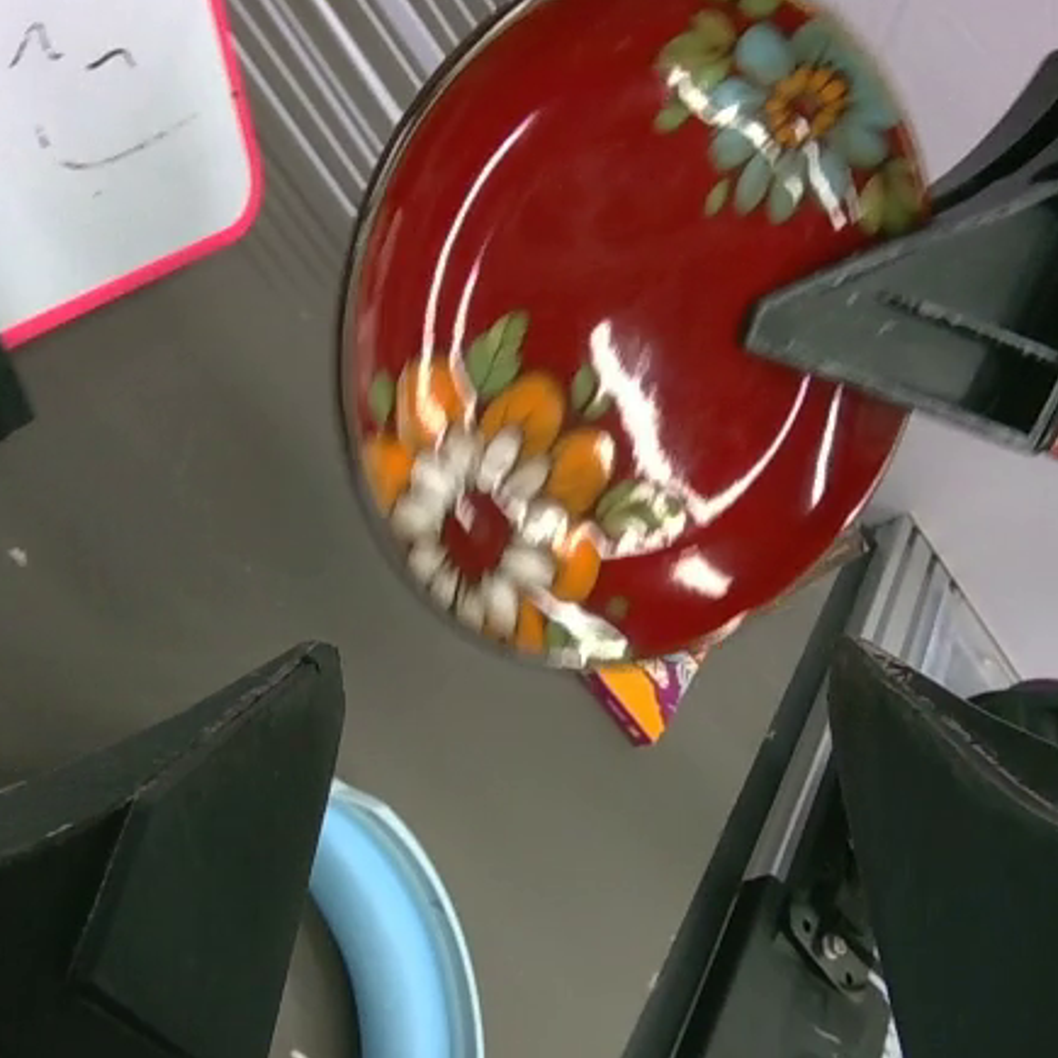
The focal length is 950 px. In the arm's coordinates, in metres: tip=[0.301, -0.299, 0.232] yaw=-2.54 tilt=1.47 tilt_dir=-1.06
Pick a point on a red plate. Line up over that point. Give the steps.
Red plate: pixel (667, 137)
Spot straight below the gripper: (114, 884)
Offset right in the image ≈ 0.008 m
Offset up in the image ≈ 0.121 m
Image right, in the arm's axes = (cos(yaw), sin(yaw)) = (cos(-2.54), sin(-2.54)) = (-0.824, -0.566)
Image up, in the arm's axes = (-sin(yaw), cos(yaw)) = (0.566, -0.824)
Move = offset right × image right + offset up × image up = 0.008 × (-0.824, -0.566) + 0.121 × (0.566, -0.824) = (0.062, -0.104) m
Target = tip + move = (0.301, -0.299) + (0.062, -0.104) = (0.363, -0.403) m
Length of the move = √(0.062² + (-0.104)²) = 0.121 m
Lined up before moving (within 0.02 m)? 0.121 ≥ 0.02, so no
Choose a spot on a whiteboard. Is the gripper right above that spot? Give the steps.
Whiteboard: pixel (18, 137)
Spot straight below the gripper: (114, 884)
Offset right in the image ≈ -0.104 m
Offset up in the image ≈ 0.191 m
Image right, in the arm's axes = (cos(yaw), sin(yaw)) = (cos(-2.54), sin(-2.54)) = (-0.824, -0.566)
Image up, in the arm's axes = (-sin(yaw), cos(yaw)) = (0.566, -0.824)
Move = offset right × image right + offset up × image up = -0.104 × (-0.824, -0.566) + 0.191 × (0.566, -0.824) = (0.194, -0.099) m
Target = tip + move = (0.301, -0.299) + (0.194, -0.099) = (0.495, -0.398) m
Length of the move = √(0.194² + (-0.099)²) = 0.218 m
Lined up (within 0.02 m)? 0.218 ≥ 0.02, so no
